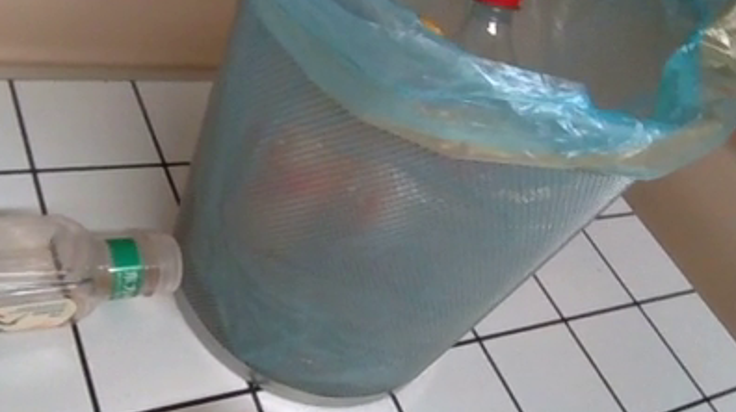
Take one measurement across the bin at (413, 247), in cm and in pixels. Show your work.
Real size ≈ 23.4 cm
Edge pixels: (219, 74), (711, 150)
Size in the image = sqrt((711 - 219)^2 + (150 - 74)^2) = 498 px
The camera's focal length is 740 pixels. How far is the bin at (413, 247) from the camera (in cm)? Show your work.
Depth = focal length * real size / size in the image = 740 * 23.4 / 498 = 34.8 cm
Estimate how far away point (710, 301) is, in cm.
77.1
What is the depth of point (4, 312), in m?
0.411
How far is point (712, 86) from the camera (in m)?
0.323
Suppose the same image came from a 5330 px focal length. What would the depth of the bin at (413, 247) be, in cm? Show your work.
Depth = focal length * real size / size in the image = 5330 * 23.4 / 498 = 250.4 cm
